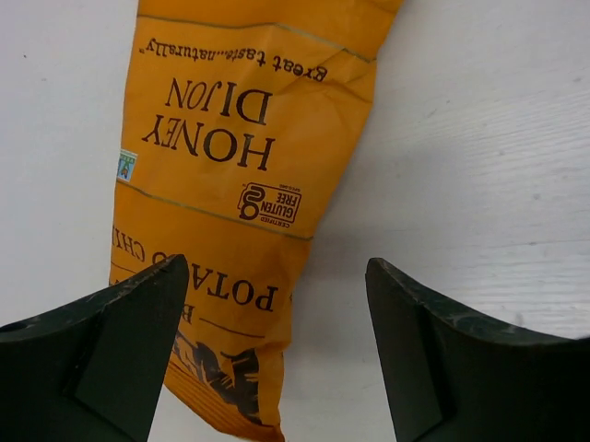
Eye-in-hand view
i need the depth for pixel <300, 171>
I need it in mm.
Close to 184 mm.

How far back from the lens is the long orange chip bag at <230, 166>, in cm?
Its depth is about 19 cm.

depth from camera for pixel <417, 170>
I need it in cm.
About 20 cm from the camera.

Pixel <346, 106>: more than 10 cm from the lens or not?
yes

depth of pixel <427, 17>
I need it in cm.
19 cm, roughly.

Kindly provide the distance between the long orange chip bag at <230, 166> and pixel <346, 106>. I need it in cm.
Close to 7 cm.

